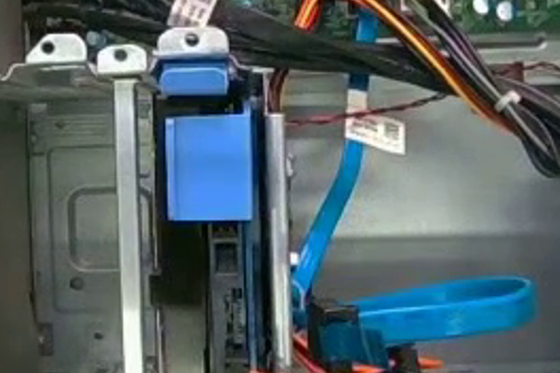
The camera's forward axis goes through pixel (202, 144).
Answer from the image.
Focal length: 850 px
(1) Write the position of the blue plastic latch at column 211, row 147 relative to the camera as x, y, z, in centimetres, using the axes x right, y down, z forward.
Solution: (0.2, 0.1, 20.9)
